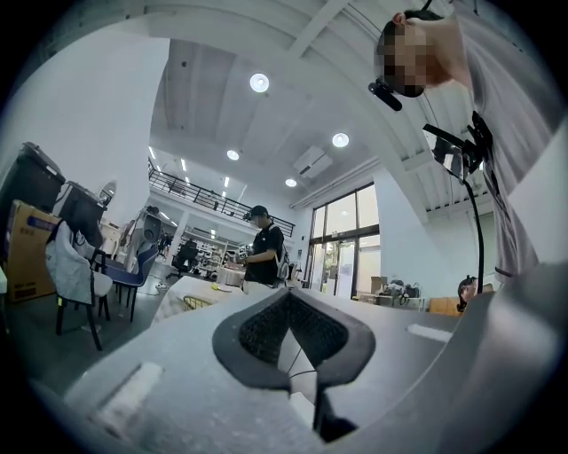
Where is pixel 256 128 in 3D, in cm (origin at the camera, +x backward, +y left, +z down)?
(-444.8, 112.5, -371.6)

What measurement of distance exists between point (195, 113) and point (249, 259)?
6.348 metres

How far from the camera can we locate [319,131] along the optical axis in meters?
4.135

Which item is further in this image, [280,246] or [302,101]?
[302,101]

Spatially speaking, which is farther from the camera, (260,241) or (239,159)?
(239,159)

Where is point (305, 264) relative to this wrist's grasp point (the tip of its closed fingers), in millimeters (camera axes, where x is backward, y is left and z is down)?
(-5541, -840, 1697)

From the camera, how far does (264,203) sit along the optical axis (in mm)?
7038

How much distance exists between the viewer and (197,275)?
4531mm

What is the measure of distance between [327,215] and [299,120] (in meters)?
4.015

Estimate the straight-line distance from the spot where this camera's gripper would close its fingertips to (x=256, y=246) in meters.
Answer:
1.372

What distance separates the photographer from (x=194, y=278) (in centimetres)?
118.3

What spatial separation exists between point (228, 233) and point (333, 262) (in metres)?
4.946

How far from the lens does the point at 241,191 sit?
23.833 ft

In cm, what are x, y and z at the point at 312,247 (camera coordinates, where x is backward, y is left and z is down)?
(-590.4, -119.6, 105.2)

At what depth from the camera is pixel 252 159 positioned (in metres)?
5.814

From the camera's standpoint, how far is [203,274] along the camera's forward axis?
4886mm

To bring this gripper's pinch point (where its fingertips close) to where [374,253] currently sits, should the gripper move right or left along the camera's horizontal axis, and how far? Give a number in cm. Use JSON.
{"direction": "right", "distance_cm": 268.7}

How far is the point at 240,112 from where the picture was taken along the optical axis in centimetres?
391.3

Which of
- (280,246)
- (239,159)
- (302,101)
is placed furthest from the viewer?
(239,159)

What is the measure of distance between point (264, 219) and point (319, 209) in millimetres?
5433

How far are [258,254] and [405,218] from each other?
3746 millimetres

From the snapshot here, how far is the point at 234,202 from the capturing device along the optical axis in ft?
19.742

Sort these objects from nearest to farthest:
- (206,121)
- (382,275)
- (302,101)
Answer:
(382,275) → (302,101) → (206,121)

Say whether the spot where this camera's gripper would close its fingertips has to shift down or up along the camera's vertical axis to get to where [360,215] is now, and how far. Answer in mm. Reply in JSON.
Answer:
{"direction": "up", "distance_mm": 394}

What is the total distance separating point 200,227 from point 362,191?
7397 millimetres

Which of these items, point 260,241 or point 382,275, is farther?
point 382,275

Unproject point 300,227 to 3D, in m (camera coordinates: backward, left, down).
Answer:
(-6.857, -0.731, 0.151)
